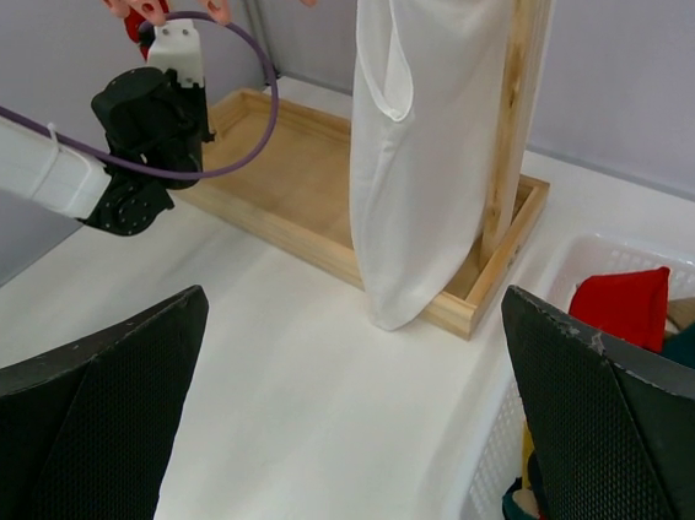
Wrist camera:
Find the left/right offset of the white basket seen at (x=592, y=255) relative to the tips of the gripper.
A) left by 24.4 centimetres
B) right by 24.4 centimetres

B) right by 24.4 centimetres

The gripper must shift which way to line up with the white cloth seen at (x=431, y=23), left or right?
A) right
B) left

A) right

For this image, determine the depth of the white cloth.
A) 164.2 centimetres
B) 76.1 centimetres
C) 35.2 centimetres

C) 35.2 centimetres

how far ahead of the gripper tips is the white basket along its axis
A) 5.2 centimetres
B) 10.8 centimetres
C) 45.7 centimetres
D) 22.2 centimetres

D) 22.2 centimetres

